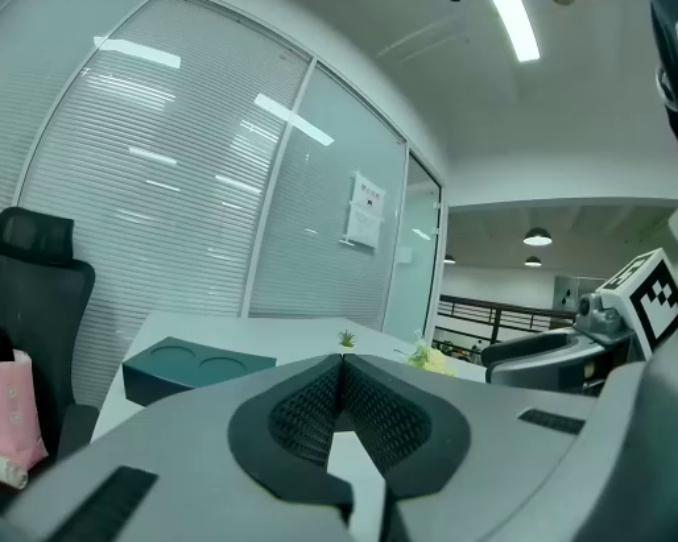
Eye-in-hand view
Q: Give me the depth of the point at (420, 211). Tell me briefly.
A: Maybe 2.039 m.
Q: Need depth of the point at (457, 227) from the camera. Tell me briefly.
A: Roughly 4.189 m.
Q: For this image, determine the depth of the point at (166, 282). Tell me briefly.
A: The point at (166, 282) sits about 0.668 m away.
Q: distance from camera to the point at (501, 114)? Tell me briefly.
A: Estimated at 1.896 m.
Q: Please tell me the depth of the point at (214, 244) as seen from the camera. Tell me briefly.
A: Somewhere near 0.784 m.
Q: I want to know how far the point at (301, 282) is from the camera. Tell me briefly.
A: Depth: 1.100 m.
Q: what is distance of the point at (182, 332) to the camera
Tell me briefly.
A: It's roughly 0.536 m from the lens.
